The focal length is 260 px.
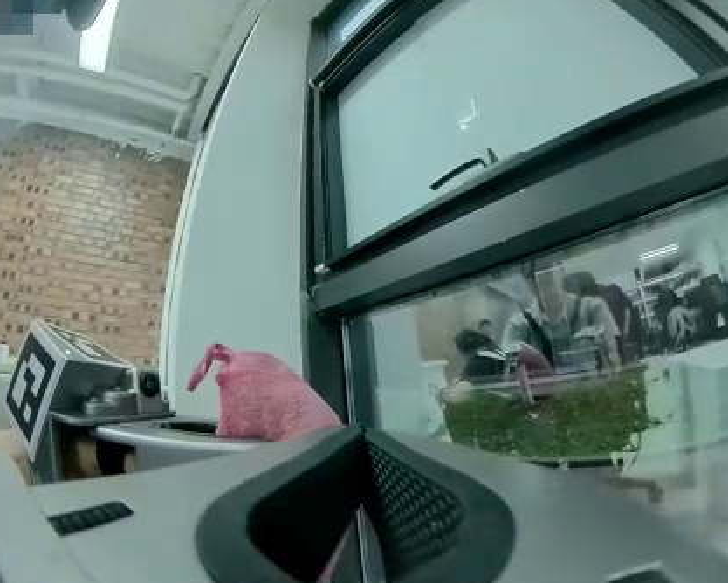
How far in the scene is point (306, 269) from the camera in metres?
0.606

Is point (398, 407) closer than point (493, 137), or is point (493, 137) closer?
point (493, 137)

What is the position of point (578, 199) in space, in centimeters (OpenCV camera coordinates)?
(23.9, -10.4, 23.8)

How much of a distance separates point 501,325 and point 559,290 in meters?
0.107

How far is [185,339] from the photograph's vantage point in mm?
399

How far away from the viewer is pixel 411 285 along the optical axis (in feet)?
1.428

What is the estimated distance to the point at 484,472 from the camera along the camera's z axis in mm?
63

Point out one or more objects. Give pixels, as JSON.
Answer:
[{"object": "cloth", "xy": [264, 398]}, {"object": "glass", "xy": [634, 379]}]

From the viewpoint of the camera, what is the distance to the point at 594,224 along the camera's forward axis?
257mm

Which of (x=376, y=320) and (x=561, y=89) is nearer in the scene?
(x=561, y=89)

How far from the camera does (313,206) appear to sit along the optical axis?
2.130ft

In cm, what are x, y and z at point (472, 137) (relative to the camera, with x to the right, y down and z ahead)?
(19.8, -28.5, 42.6)

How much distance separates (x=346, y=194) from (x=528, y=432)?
66.1cm

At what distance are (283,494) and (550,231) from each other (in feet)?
1.169

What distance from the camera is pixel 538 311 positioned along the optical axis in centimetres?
36.1

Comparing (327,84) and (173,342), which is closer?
(173,342)

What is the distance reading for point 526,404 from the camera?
13.87 inches

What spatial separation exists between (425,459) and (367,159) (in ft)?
2.256
